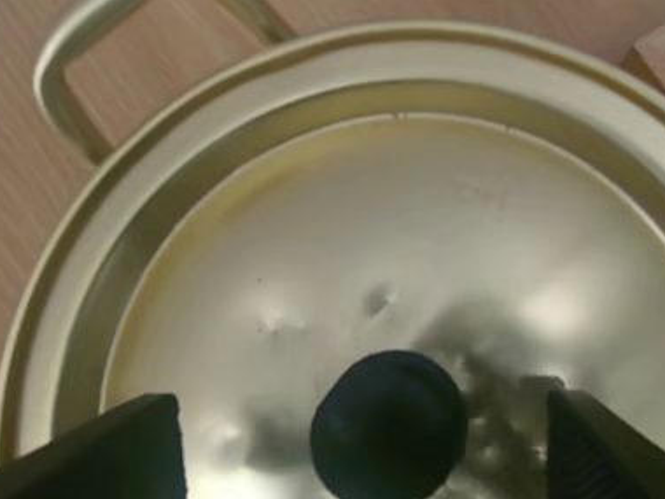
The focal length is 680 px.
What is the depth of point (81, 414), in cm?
14.5
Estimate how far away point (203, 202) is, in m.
0.15
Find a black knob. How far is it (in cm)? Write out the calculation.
Location: (389, 431)
Edge pixels: (337, 380), (442, 485)
Span in pixels = √((442 - 337)² + (485 - 380)²) = 148 px
True span ≈ 2.5 cm
Distance = focal length · true span / span in pixels = 680 · 2.5 / 148 = 11.5 cm
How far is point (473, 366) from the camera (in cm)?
13.6
